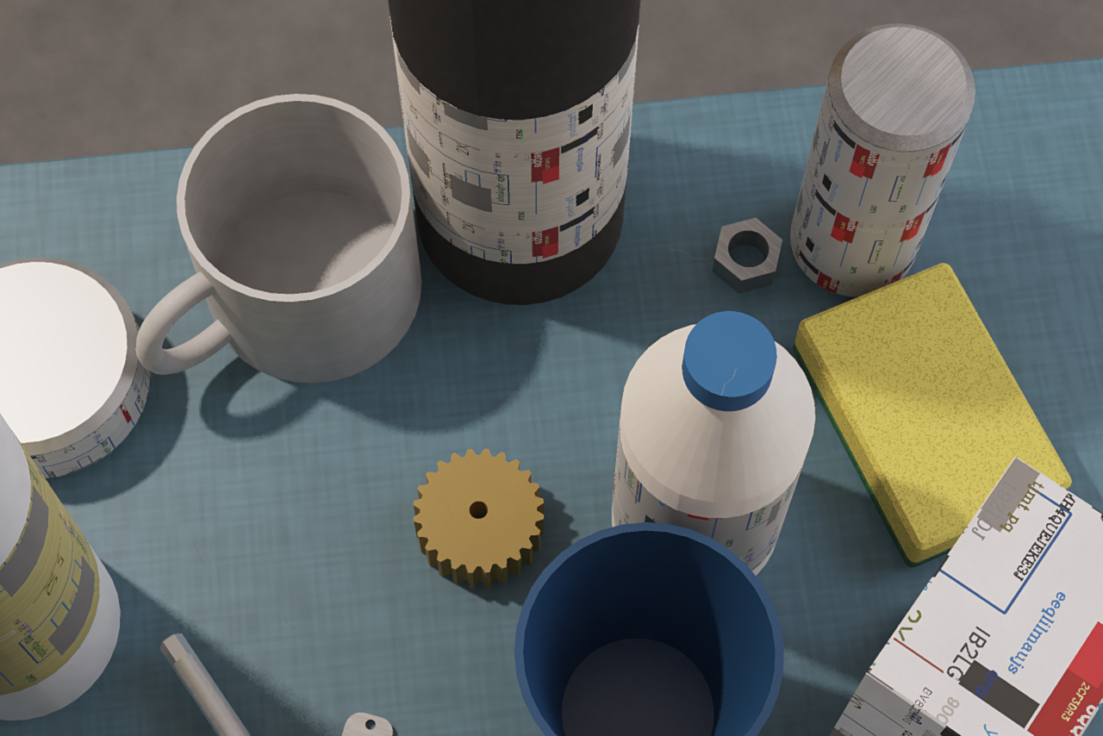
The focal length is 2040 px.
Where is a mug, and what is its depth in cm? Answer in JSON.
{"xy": [290, 233], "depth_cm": 85.6}
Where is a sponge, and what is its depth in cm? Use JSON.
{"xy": [922, 406], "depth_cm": 80.4}
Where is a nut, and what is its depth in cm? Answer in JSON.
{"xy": [755, 239], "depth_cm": 85.3}
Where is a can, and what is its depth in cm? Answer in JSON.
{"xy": [880, 157], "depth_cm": 73.7}
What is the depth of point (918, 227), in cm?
79.9
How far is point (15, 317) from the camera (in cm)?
80.8
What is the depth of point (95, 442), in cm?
80.2
